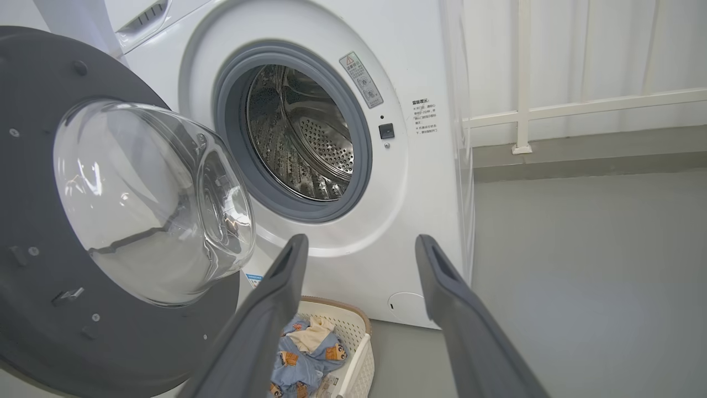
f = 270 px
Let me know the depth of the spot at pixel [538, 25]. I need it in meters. I'd estimate 0.838 m.
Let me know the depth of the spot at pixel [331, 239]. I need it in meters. I'd estimate 0.561 m.
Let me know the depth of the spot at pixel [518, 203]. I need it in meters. I'd estimate 0.888 m.
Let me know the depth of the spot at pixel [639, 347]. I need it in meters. I'd estimate 0.434 m.
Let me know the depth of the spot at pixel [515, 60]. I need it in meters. I'd estimate 0.900 m.
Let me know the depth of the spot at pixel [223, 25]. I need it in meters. I'd estimate 0.410 m.
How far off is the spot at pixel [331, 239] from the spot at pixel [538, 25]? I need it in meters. 0.949 m or so.
